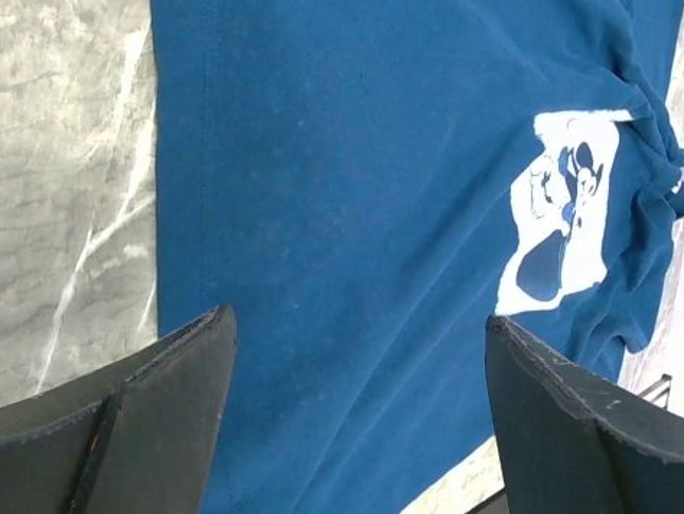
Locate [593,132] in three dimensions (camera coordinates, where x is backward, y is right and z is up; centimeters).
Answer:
(-45.0, 20.7, 10.3)

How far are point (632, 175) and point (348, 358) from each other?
0.400 m

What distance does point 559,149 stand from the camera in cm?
41.3

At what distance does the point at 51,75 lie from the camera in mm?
187

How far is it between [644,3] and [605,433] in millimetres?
543

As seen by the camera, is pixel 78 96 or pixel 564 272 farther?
pixel 564 272

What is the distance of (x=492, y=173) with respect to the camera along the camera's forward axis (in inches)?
13.57

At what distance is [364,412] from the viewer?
1.006ft

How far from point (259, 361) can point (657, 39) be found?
0.509 metres

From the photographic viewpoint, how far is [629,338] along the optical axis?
554 millimetres

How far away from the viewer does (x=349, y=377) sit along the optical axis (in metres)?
0.279

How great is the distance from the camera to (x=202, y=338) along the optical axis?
12.5cm

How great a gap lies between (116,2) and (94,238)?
0.082 m

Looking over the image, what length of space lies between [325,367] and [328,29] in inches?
6.11

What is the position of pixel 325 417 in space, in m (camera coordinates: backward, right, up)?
(-0.275, -0.008, -0.078)

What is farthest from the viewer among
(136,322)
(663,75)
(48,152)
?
(663,75)

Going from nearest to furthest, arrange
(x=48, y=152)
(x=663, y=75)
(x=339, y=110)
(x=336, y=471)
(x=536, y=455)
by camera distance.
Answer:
1. (x=536, y=455)
2. (x=48, y=152)
3. (x=339, y=110)
4. (x=336, y=471)
5. (x=663, y=75)

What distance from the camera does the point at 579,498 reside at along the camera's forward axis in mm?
76

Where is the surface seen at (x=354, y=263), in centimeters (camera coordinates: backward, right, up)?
(-28.0, 0.6, -0.3)

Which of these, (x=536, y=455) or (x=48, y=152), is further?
(x=48, y=152)

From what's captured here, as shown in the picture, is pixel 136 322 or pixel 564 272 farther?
pixel 564 272

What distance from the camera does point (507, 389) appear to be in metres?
0.122

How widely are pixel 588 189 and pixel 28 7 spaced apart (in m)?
0.420
